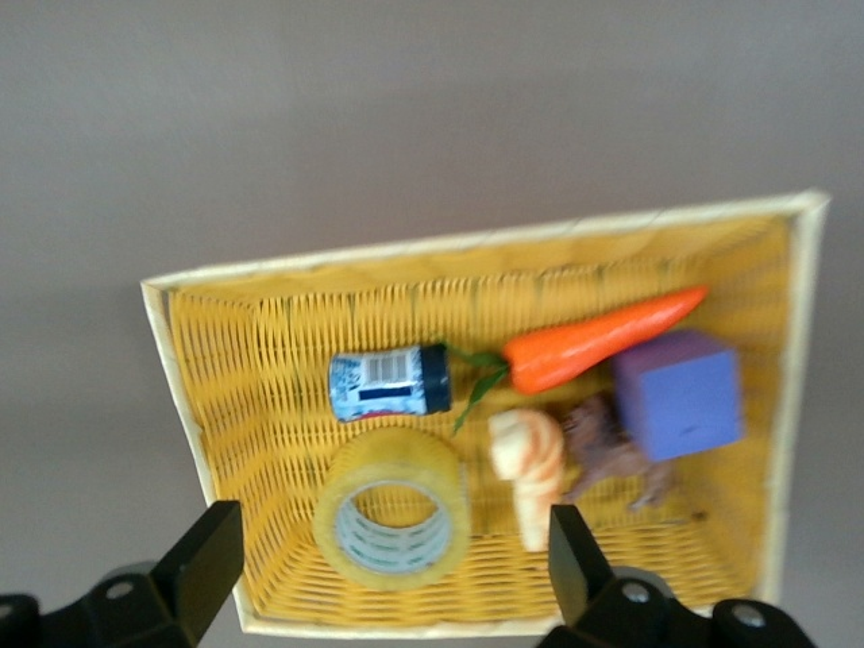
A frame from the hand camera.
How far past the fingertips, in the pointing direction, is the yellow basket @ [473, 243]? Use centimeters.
12.9cm

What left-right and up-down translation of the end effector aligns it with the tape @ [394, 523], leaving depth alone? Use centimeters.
Left 2.0cm and down 12.8cm

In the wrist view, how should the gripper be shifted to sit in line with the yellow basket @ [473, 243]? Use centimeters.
Right 3.2cm and up 9.0cm

